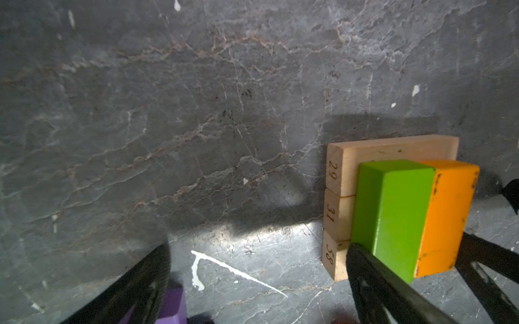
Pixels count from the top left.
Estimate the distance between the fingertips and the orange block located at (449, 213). 101 millimeters
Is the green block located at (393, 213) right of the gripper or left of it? Right
